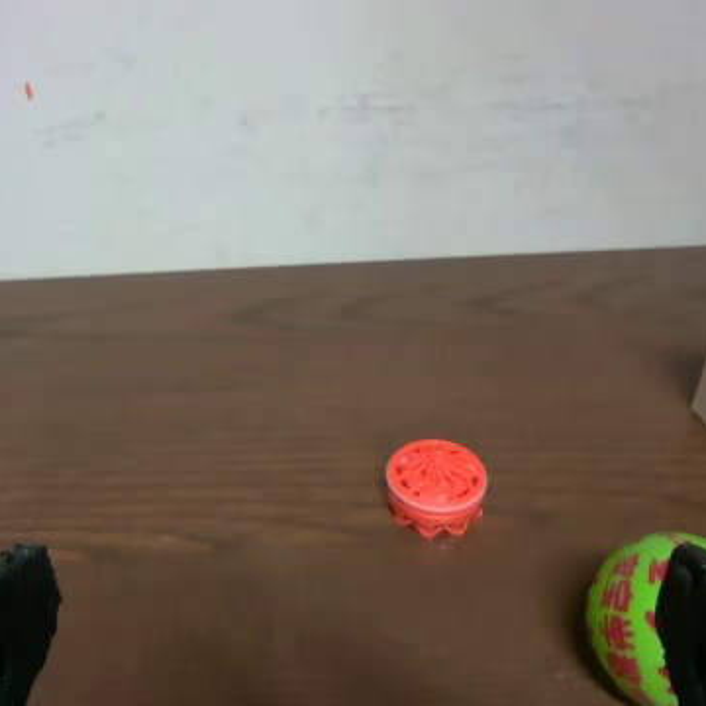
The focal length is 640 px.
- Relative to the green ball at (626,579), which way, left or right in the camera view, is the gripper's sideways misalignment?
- Left
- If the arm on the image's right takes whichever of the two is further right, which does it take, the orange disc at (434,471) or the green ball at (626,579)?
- The green ball
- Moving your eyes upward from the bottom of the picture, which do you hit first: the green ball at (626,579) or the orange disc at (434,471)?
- The green ball
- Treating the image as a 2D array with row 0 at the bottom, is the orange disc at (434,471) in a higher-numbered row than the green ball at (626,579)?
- Yes
